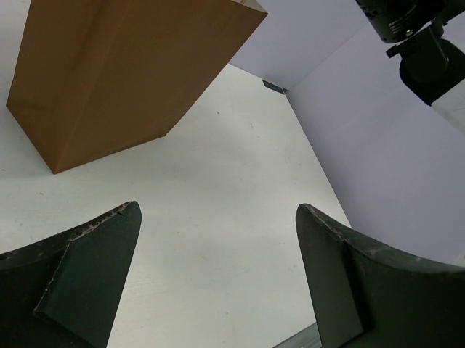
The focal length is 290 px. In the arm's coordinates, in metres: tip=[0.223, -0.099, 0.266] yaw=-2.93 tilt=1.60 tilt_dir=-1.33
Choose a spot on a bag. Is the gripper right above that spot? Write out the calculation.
Bag: at (123, 72)
Where the gripper would land: (72, 315)
Error right in the picture ≈ -0.065 m, after correcting for the viewing angle (in raw pixels, the point is right of the landing spot)
Error up in the picture ≈ 0.180 m
Picture right, in the arm's axes = (cos(yaw), sin(yaw)) = (cos(-2.93), sin(-2.93)) = (-0.978, -0.210)
Picture up, in the arm's axes = (-sin(yaw), cos(yaw)) = (0.210, -0.978)
Move = error right × picture right + error up × picture up = -0.065 × (-0.978, -0.210) + 0.180 × (0.210, -0.978) = (0.101, -0.162) m
Target = tip + move = (0.223, -0.099) + (0.101, -0.162) = (0.324, -0.261) m
Distance to move = √(0.101² + (-0.162)²) = 0.191 m
Lined up (within 0.02 m)? 0.191 ≥ 0.02, so no
